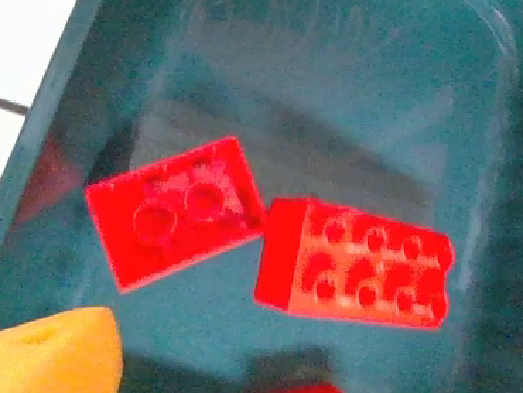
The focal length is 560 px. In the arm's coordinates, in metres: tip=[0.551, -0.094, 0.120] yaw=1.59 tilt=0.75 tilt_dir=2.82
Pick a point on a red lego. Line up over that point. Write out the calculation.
Red lego: at (167, 215)
Where the gripper would land: (233, 301)
Error right in the picture ≈ -0.024 m
Error up in the picture ≈ 0.026 m
Picture right, in the arm's axes = (cos(yaw), sin(yaw)) = (cos(1.59), sin(1.59)) = (-0.019, 1.000)
Picture up, in the arm's axes = (-sin(yaw), cos(yaw)) = (-1.000, -0.019)
Move = error right × picture right + error up × picture up = -0.024 × (-0.019, 1.000) + 0.026 × (-1.000, -0.019) = (-0.026, -0.024) m
Goal = tip + move = (0.551, -0.094) + (-0.026, -0.024) = (0.525, -0.118) m
Distance to move = √((-0.026)² + (-0.024)²) = 0.035 m
Lined up to begin with (within 0.02 m)? 0.035 ≥ 0.02, so no
